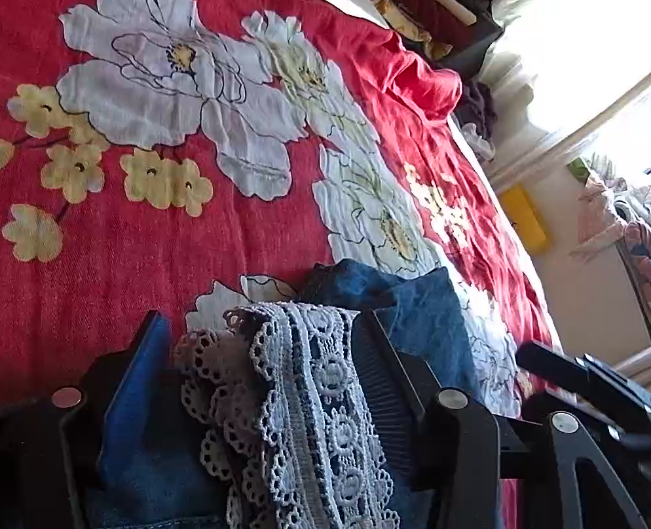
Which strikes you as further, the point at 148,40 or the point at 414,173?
the point at 414,173

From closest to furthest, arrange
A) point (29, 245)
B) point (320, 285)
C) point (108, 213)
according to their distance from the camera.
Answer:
point (29, 245) < point (108, 213) < point (320, 285)

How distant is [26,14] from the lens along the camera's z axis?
12.6 centimetres

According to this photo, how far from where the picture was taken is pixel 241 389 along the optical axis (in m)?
0.12

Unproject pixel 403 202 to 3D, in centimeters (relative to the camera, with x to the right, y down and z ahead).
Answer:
(6.6, -5.1, 33.3)

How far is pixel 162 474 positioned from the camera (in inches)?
3.70

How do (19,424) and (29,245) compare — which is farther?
(29,245)

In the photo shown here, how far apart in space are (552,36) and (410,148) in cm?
174.4

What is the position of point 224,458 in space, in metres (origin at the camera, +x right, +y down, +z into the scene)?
(-0.028, 0.059, 0.108)

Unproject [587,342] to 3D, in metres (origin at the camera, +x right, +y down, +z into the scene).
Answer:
(1.106, 0.348, 1.412)

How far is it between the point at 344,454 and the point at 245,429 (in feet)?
0.10

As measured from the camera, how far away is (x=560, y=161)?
149.2 centimetres

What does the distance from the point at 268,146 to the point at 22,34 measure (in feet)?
0.48

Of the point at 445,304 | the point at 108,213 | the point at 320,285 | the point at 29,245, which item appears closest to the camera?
the point at 29,245

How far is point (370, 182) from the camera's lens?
0.979 feet

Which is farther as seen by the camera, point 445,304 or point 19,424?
point 445,304

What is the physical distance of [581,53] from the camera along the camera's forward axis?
139.3cm

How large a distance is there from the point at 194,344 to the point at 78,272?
1.87 inches

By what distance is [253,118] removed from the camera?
0.22 m

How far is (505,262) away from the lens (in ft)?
1.43

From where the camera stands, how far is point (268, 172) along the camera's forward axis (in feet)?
0.67

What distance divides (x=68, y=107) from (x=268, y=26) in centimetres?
22.4

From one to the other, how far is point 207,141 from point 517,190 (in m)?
1.70
